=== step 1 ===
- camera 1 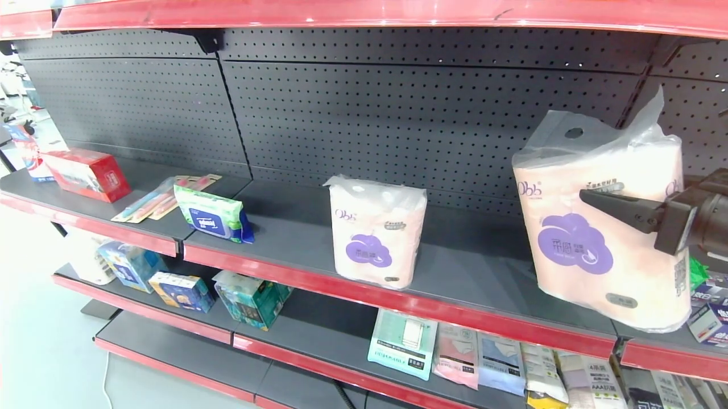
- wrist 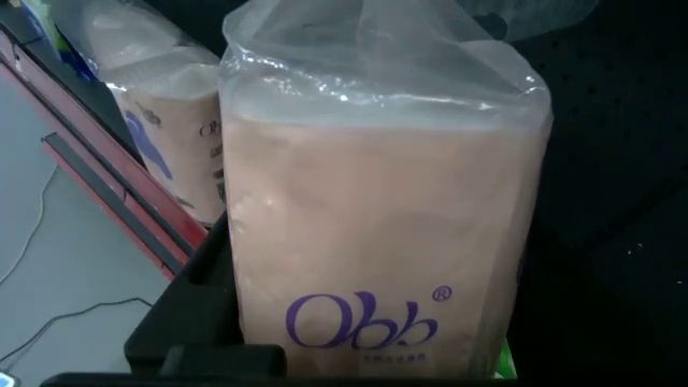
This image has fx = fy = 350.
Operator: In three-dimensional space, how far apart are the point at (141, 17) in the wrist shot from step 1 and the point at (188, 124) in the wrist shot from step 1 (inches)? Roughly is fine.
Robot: I get 5 in.
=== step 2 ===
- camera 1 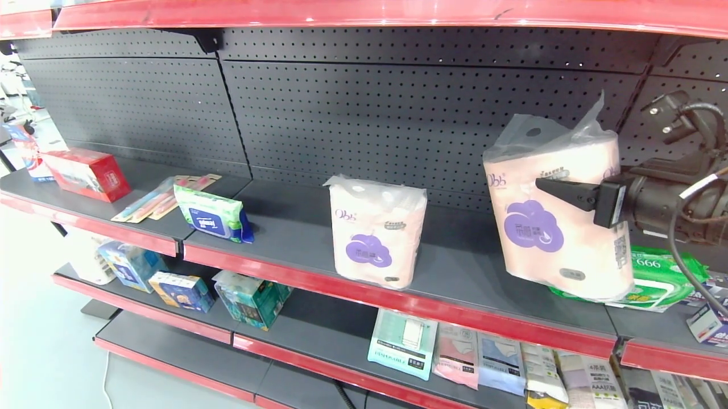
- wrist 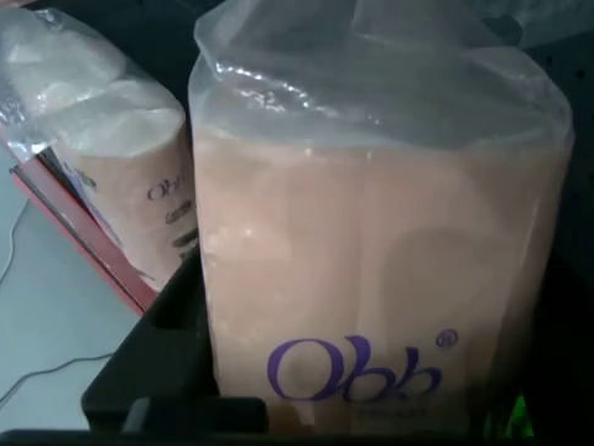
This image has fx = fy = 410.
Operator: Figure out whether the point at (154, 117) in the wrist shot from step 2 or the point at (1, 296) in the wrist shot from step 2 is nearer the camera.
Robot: The point at (154, 117) in the wrist shot from step 2, I think.
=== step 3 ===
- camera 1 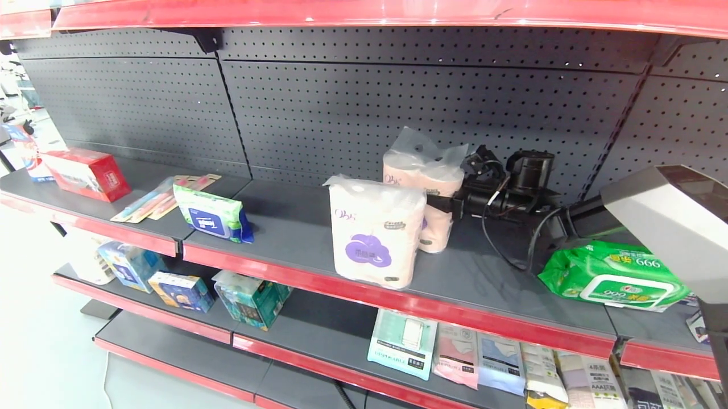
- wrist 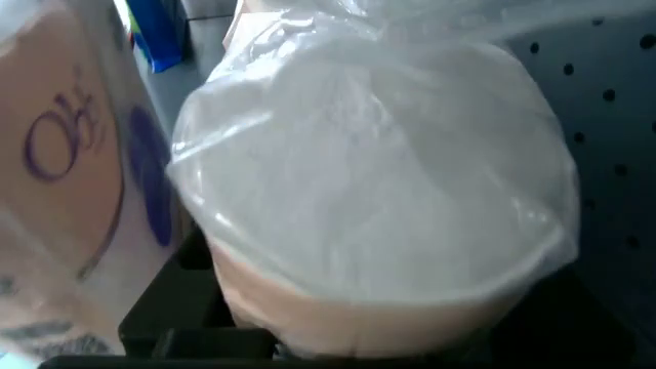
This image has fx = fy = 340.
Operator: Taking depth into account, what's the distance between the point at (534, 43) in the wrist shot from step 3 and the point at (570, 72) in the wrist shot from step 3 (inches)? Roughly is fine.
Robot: 1 in
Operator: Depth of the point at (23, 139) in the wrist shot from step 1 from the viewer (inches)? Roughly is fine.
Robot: I'd say 59 in.
